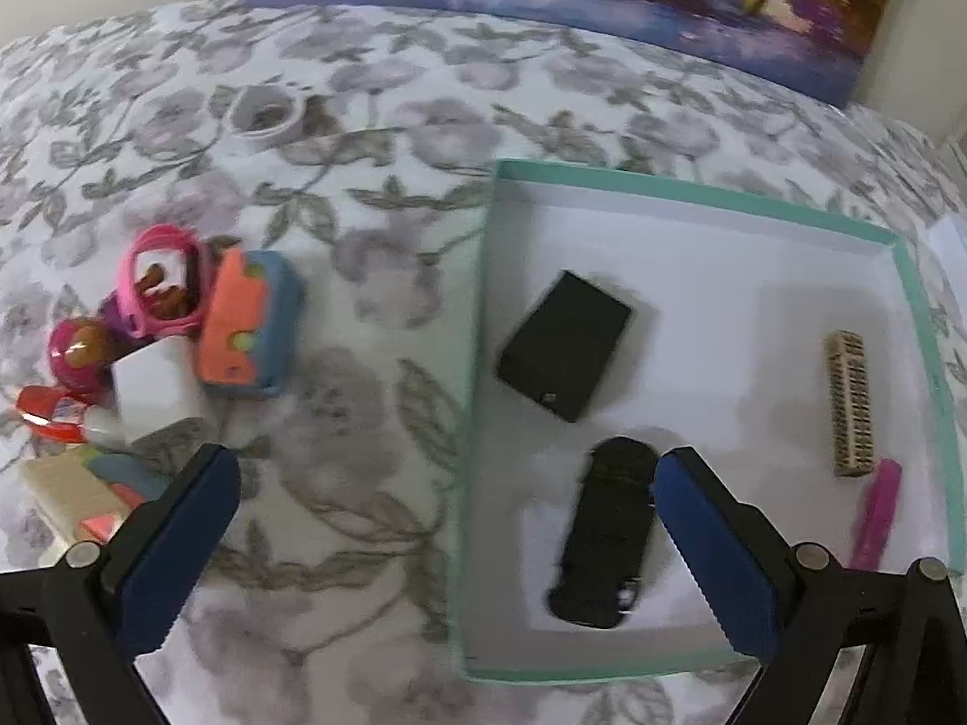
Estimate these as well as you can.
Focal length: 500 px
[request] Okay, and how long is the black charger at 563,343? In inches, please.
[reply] 2.2 inches
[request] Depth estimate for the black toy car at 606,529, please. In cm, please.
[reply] 16.4 centimetres
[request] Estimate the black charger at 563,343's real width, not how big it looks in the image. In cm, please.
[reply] 4.0 centimetres
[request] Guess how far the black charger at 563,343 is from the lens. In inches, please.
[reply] 7.7 inches
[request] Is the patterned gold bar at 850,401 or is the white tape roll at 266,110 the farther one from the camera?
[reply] The white tape roll
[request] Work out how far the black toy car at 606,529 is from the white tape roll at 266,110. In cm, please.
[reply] 31.4 centimetres
